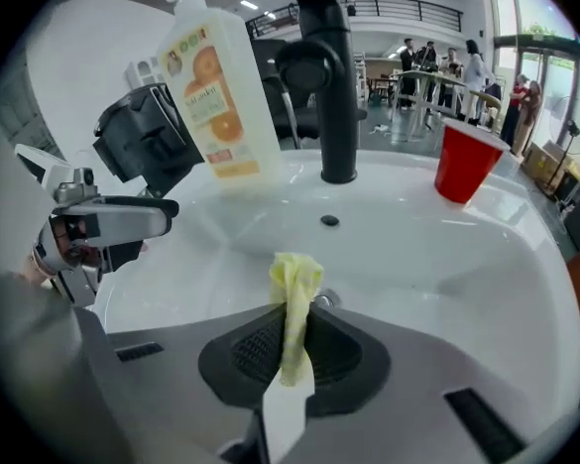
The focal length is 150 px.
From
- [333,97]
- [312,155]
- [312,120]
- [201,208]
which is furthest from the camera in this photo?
[312,120]

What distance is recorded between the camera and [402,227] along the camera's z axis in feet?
0.429

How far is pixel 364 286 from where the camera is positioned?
7.20 inches

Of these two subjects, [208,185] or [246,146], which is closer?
[246,146]

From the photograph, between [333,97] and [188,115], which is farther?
[188,115]

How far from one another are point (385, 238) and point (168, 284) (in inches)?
14.76

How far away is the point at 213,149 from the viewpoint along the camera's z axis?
6.22 inches

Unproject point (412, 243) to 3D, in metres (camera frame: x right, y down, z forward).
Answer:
(0.131, 0.013, 0.130)

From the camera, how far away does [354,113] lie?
10.7 cm

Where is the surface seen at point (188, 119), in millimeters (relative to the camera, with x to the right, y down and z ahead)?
(-120, -130, 132)

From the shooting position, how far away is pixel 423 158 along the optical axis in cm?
14.9

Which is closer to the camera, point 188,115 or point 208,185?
point 188,115

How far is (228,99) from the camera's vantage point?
0.110 m

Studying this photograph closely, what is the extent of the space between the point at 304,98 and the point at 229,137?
3.286ft

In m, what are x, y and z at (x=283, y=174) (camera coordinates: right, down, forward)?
(-0.010, -0.080, 0.199)

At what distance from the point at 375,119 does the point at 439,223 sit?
2756 millimetres

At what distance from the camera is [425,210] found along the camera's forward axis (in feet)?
0.398

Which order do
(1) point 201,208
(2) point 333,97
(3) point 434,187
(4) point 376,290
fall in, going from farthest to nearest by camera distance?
(1) point 201,208, (4) point 376,290, (3) point 434,187, (2) point 333,97

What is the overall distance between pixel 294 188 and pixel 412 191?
0.463ft

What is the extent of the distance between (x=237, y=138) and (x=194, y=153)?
0.778 metres

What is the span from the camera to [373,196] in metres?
0.146

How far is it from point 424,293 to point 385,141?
1744 millimetres

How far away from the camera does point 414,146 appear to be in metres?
1.121
